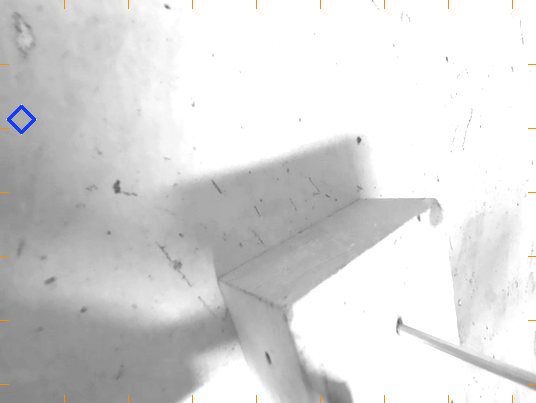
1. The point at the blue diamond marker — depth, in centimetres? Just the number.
8.2
